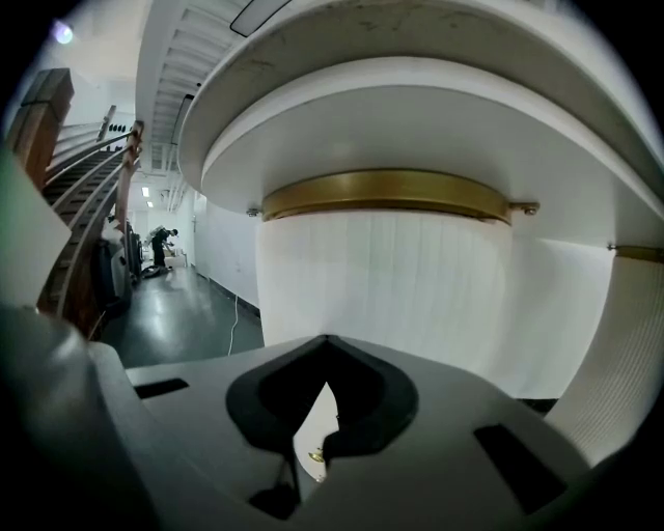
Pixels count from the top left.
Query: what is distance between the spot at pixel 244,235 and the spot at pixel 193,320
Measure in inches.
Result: Roughly 37.4 inches in a straight line.
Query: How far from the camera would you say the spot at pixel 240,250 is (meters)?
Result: Maybe 1.412 meters.
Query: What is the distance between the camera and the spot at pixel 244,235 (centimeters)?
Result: About 133.2 centimeters.
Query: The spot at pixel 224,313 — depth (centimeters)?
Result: The spot at pixel 224,313 sits about 134.1 centimeters away.
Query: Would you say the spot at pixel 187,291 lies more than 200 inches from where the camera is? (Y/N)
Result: N
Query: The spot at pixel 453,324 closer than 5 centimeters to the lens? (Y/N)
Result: N
